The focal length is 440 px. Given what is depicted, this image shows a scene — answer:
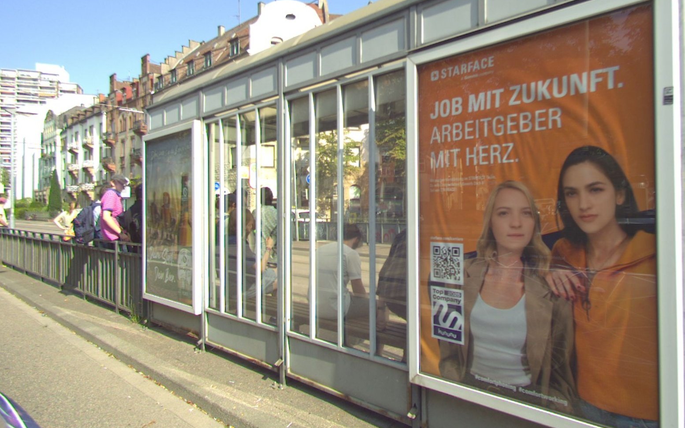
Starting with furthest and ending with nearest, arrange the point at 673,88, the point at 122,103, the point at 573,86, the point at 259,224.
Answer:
the point at 122,103 → the point at 259,224 → the point at 573,86 → the point at 673,88

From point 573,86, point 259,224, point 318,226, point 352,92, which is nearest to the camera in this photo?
point 573,86

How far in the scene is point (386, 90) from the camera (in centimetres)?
279

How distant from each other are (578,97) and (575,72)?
0.11 metres

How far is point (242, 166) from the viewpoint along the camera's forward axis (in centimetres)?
391

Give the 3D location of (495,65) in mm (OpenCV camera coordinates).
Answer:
(771, -729, 2165)

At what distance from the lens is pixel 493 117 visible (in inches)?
85.0

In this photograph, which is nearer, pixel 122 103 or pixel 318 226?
pixel 318 226

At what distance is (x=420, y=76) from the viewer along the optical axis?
2.44 meters

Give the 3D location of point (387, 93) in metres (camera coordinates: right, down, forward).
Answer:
(0.28, -0.74, 2.76)

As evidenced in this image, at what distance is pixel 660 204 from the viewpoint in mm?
1655

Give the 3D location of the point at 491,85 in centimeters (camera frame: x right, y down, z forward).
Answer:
(75, -63, 217)

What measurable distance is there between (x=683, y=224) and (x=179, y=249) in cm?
420

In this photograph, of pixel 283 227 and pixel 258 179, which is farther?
pixel 258 179

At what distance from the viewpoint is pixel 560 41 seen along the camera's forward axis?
191 centimetres

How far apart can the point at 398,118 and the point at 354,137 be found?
0.46 meters

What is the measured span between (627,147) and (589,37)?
504mm

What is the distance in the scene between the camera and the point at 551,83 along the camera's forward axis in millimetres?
1951

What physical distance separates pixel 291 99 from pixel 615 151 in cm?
234

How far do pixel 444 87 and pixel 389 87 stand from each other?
0.50 metres

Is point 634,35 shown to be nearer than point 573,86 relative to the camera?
Yes

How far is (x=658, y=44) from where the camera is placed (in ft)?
5.46

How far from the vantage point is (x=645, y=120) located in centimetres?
170
